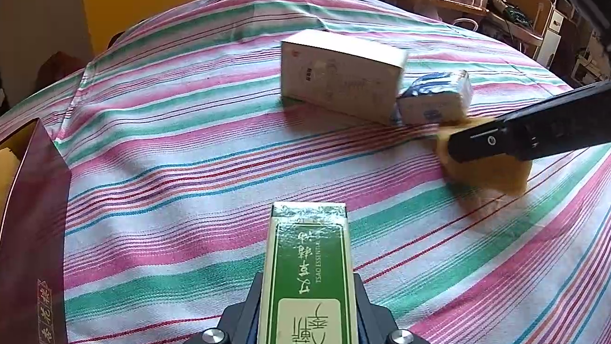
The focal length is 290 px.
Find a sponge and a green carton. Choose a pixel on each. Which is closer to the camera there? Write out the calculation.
Sponge: pixel (504, 173), depth: about 15.5 cm
Green carton: pixel (308, 309), depth: about 8.6 cm
Depths: 8.6 < 15.5
Answer: green carton
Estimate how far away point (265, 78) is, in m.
0.257
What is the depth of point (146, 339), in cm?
10.1
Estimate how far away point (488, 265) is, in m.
0.132
